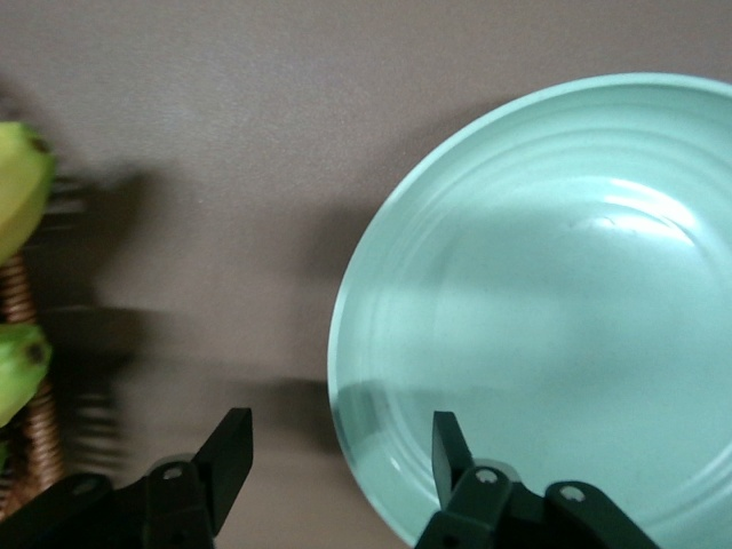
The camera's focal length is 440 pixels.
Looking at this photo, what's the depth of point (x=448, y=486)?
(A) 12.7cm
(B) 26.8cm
(A)
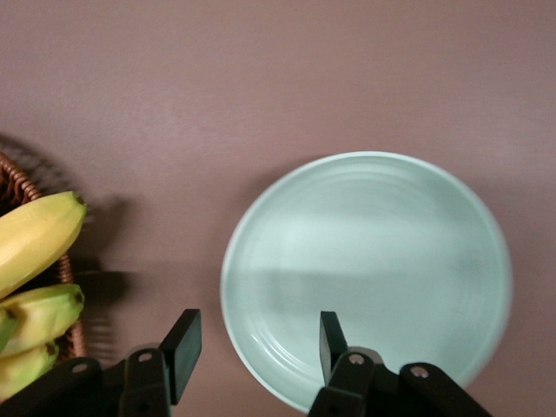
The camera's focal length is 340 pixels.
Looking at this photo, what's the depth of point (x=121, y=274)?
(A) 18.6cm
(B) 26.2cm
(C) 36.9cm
(B)
